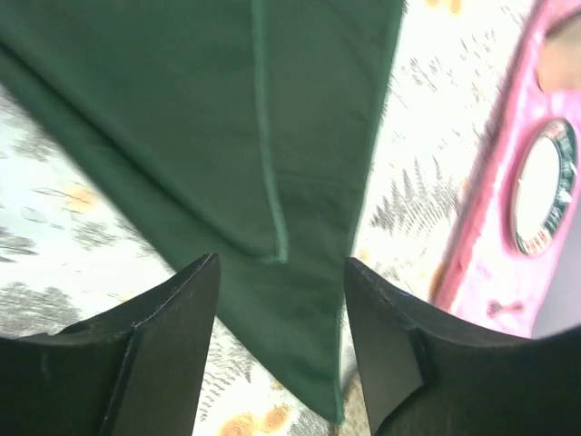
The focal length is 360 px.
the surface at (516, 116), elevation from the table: 0.024 m
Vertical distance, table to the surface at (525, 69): 0.016 m
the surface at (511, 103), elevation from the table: 0.015 m
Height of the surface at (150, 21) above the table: 0.000 m
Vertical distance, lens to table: 0.219 m
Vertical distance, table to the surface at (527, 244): 0.019 m
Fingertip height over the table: 0.104 m
